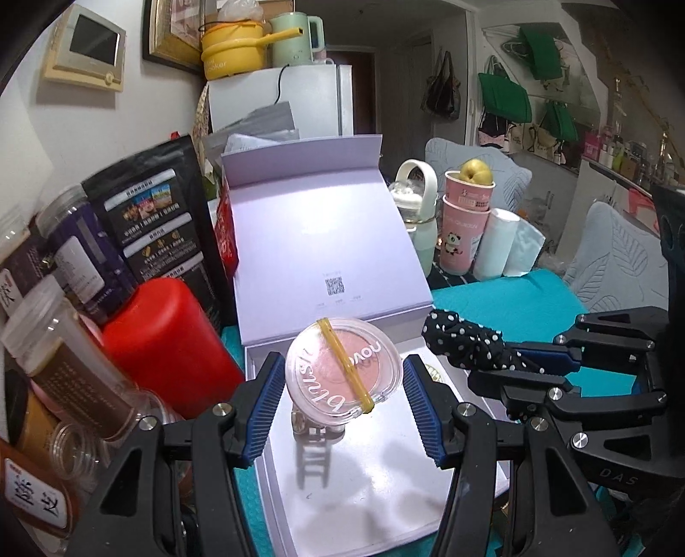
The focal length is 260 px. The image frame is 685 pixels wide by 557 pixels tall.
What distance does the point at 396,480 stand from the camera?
0.20m

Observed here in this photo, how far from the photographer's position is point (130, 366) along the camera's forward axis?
0.471 ft

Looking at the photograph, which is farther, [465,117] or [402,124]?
[402,124]

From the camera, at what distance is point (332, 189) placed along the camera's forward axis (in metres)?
0.34

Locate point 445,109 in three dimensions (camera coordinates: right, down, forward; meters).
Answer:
(0.831, -1.442, 1.621)

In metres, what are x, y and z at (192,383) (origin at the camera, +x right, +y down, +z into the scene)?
(-0.126, 0.079, 0.188)

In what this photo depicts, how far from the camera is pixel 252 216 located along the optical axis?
0.31 meters

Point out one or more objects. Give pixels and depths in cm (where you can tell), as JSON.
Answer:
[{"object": "round blush compact", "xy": [342, 372], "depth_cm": 11.4}, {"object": "black polka-dot scrunchie", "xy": [466, 342], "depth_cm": 11.8}, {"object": "open lilac gift box", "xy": [329, 239], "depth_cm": 31.2}, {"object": "jar", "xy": [30, 499]}, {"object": "red canister", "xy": [171, 347], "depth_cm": 16.5}]

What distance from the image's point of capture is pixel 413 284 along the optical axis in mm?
305

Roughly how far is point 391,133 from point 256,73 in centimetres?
277.9

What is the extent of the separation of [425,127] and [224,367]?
2.68 meters

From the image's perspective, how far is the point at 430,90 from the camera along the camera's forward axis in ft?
5.41

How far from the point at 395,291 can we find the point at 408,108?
113.63 inches

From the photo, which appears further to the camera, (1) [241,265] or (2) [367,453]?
(1) [241,265]

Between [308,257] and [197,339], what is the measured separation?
157 mm

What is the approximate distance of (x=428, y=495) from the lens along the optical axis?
0.18 metres

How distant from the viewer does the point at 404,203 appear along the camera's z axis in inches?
13.69

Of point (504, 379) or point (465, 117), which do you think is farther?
point (465, 117)
